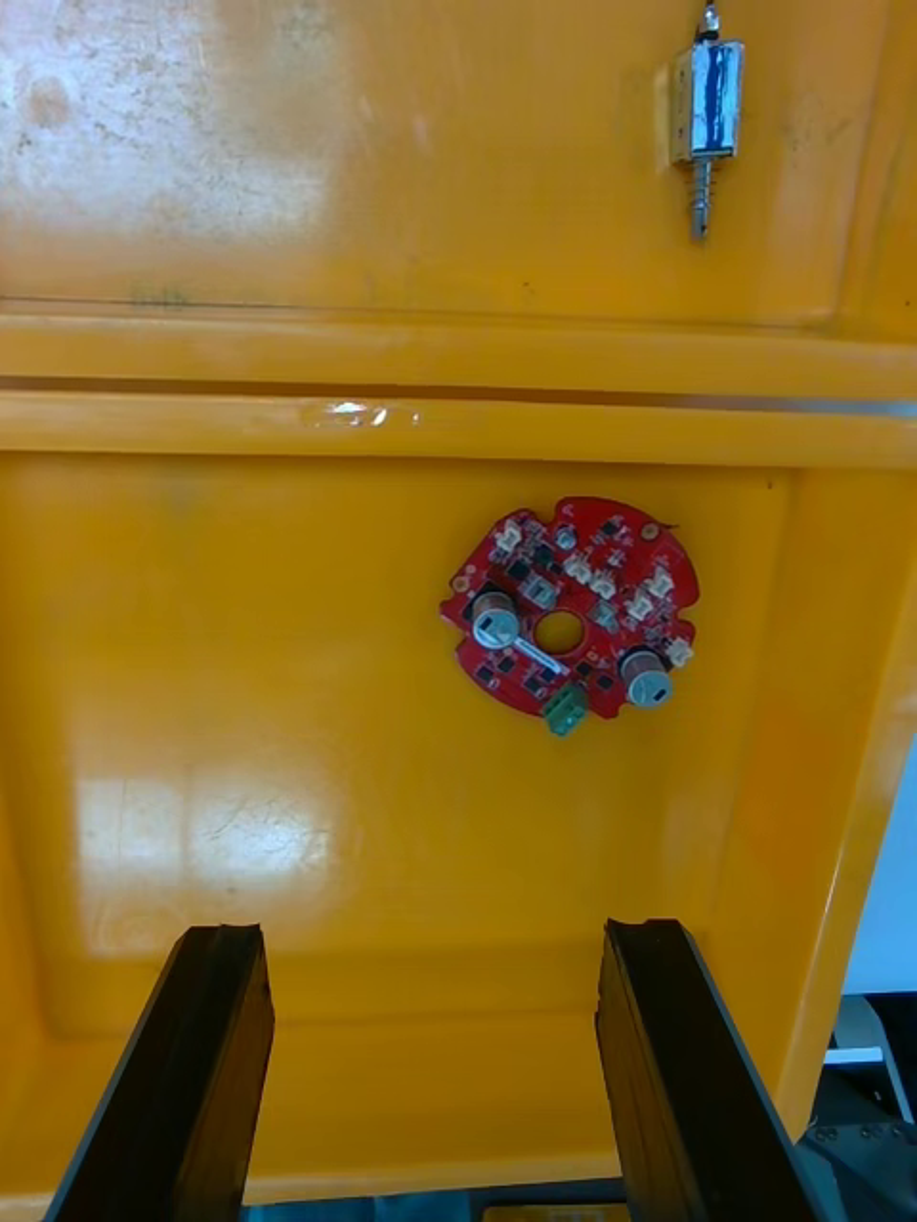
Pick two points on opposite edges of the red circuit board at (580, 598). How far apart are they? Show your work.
True span ≈ 9.0 cm
Edge pixels: (475, 680), (669, 531)
Span in the image = √((669 - 475)² + (680 - 531)²) = 245 px
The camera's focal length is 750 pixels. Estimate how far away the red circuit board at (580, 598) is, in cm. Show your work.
Distance from the camera = focal length × true span / span in the image = 750 × 9.0 / 245 = 27.6 cm
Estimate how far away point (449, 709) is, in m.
0.297
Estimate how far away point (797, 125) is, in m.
0.238
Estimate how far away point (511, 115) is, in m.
0.231
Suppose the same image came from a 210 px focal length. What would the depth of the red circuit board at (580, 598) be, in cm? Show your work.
Distance from the camera = focal length × true span / span in the image = 210 × 9.0 / 245 = 7.7 cm
